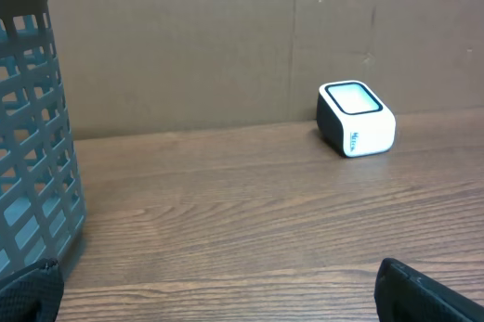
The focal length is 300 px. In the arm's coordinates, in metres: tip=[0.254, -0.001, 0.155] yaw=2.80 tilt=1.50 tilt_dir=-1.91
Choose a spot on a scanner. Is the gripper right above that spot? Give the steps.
Scanner: pixel (357, 118)
Going straight down, the gripper lands: below the image
Gap right in the image ≈ 0.217 m
Gap up in the image ≈ 0.377 m
Image right, in the arm's axes = (cos(yaw), sin(yaw)) = (cos(2.80), sin(2.80)) = (-0.942, 0.335)
Image up, in the arm's axes = (-sin(yaw), cos(yaw)) = (-0.335, -0.942)
Move = gap right · image right + gap up · image up = 0.217 · (-0.942, 0.335) + 0.377 · (-0.335, -0.942) = (-0.331, -0.282) m
Goal = tip + move = (0.254, -0.001) + (-0.331, -0.282) = (-0.077, -0.283) m
Length of the move = √((-0.331)² + (-0.282)²) = 0.435 m
Lined up (within 0.02 m)? 0.435 ≥ 0.02, so no
